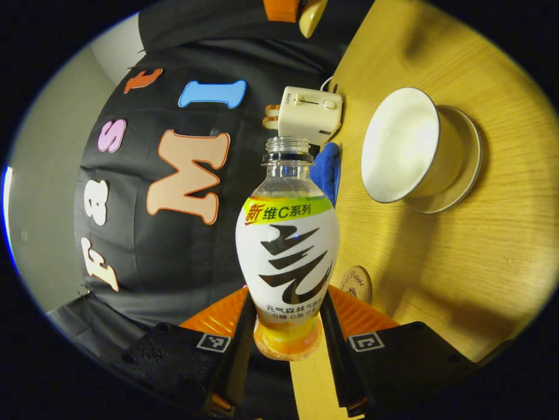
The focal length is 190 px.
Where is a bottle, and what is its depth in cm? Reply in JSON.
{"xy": [287, 228], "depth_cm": 8.2}
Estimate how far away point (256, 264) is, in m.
0.087
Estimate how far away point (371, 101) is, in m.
0.279
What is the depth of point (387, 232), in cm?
17.9
